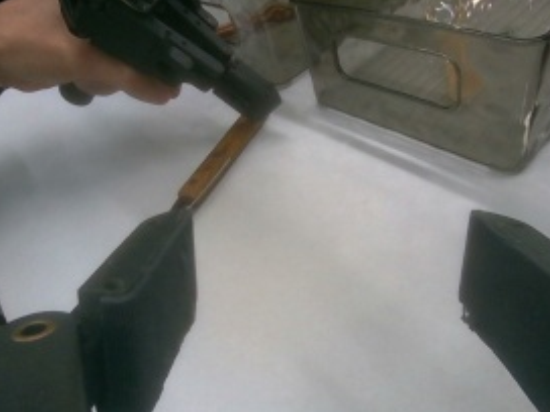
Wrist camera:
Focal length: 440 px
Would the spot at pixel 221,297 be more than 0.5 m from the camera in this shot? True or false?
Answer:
False
